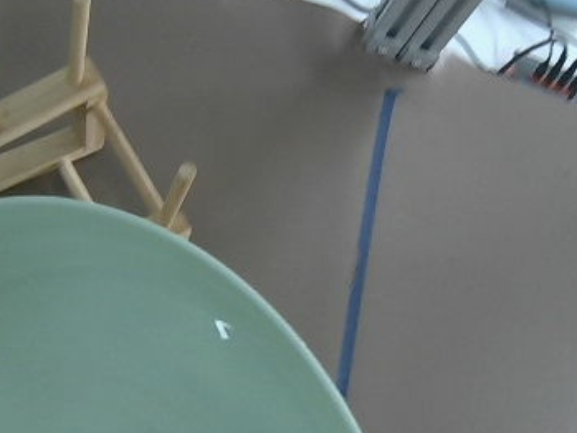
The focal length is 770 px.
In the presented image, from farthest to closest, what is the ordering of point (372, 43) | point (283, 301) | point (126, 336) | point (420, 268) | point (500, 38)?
1. point (500, 38)
2. point (372, 43)
3. point (420, 268)
4. point (283, 301)
5. point (126, 336)

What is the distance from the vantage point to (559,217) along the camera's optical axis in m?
0.670

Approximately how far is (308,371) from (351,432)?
18 millimetres

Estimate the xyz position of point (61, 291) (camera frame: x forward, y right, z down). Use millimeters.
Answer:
(202, -58, 19)

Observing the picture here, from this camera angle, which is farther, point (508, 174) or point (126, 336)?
point (508, 174)

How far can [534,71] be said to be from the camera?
2.707 ft

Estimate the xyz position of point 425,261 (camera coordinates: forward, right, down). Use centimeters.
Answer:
(61.6, 11.1, 3.7)

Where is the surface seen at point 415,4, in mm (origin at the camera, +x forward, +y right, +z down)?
(607, 101, -169)

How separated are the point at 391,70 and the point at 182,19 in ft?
0.593

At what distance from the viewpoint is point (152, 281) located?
0.647 feet

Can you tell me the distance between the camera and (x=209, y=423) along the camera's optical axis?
0.638ft

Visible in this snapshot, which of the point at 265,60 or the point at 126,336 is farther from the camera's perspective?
the point at 265,60

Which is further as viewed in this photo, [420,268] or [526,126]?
[526,126]

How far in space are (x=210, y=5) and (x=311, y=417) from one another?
0.512m

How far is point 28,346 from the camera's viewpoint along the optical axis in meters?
0.203

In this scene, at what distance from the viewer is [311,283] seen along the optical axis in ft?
1.907

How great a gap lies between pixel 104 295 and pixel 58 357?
0.066ft

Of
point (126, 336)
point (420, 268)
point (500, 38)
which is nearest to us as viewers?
point (126, 336)

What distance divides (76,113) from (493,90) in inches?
14.79

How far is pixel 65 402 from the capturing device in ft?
0.659

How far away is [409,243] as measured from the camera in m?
0.617

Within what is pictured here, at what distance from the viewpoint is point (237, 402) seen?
193 millimetres

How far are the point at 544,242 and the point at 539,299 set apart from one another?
54 mm
